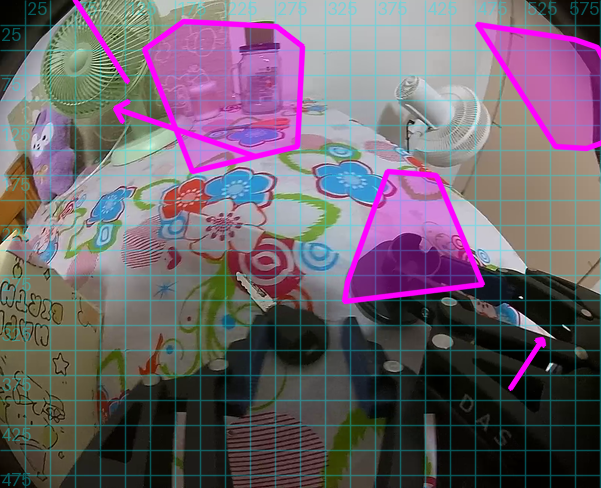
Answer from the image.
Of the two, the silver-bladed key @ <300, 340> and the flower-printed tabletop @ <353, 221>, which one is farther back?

The flower-printed tabletop

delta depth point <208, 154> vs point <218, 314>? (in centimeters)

12.5 cm

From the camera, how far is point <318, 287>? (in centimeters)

14.3 cm

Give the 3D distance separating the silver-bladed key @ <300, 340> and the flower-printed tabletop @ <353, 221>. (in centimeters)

10.5 cm

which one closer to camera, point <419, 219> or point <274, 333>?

Point <274, 333>

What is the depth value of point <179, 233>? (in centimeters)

17.0 cm

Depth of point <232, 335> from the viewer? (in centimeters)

12.3 cm

